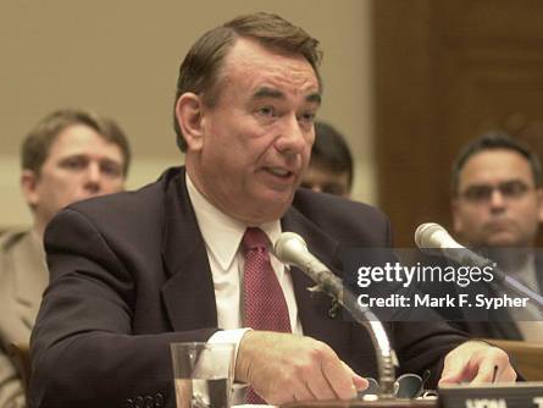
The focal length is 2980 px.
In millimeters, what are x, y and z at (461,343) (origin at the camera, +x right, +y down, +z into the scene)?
(340, 249, 5320)

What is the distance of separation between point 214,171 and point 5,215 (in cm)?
584

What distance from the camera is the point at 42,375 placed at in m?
4.88

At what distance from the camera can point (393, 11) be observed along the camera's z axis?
1201cm

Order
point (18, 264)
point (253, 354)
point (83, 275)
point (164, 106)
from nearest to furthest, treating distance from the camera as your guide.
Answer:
point (253, 354) < point (83, 275) < point (18, 264) < point (164, 106)

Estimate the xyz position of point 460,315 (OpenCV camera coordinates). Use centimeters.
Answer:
(33, 20, 524)

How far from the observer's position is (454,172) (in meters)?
9.36

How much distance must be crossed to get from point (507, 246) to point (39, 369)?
3.62 metres

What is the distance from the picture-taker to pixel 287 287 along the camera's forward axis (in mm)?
5528

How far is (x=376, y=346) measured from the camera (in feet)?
13.5

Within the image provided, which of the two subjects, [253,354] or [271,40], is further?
[271,40]

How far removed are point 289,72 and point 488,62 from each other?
675 centimetres

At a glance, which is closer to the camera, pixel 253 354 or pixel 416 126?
pixel 253 354

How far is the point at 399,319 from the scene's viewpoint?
530 cm

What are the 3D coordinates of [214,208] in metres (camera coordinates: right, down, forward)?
(-0.11, 0.01, 5.69)

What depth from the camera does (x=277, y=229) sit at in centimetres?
572

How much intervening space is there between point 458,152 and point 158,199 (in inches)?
248

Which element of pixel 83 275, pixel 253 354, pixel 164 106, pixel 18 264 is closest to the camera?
pixel 253 354

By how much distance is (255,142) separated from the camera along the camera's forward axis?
5.59m

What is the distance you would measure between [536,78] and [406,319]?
692 centimetres

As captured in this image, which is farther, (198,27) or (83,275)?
(198,27)

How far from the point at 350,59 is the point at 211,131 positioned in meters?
6.13

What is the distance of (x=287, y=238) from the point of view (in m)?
4.47
